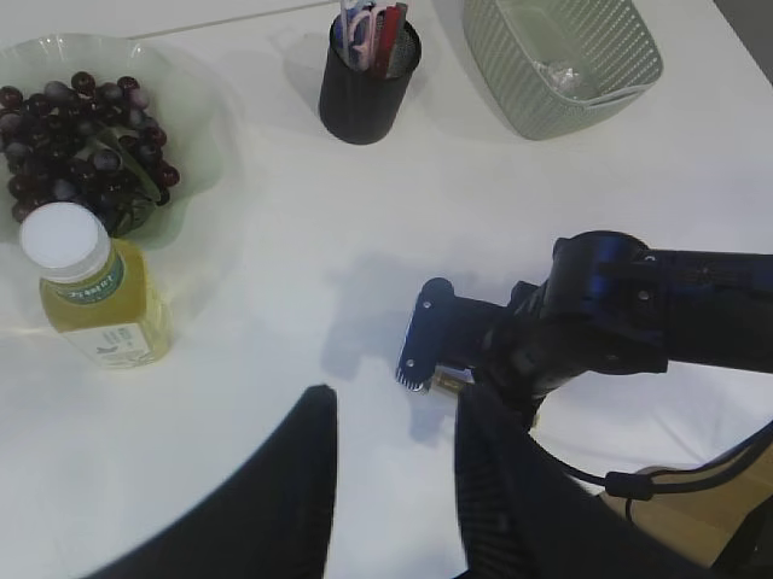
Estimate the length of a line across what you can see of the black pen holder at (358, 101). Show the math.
True size ≈ 7.7 cm
Edge pixels: (324, 74), (406, 87)
Size in the image = √((406 - 324)² + (87 - 74)²) = 83 px
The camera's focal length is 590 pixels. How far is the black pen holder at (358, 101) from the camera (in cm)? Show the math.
Distance from the camera = focal length × true size / size in the image = 590 × 7.7 / 83 = 54.7 cm
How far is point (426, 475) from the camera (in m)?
0.51
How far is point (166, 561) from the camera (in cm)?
6.4
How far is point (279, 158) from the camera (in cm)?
58.5
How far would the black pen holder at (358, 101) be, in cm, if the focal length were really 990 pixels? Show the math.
Distance from the camera = focal length × true size / size in the image = 990 × 7.7 / 83 = 91.8 cm
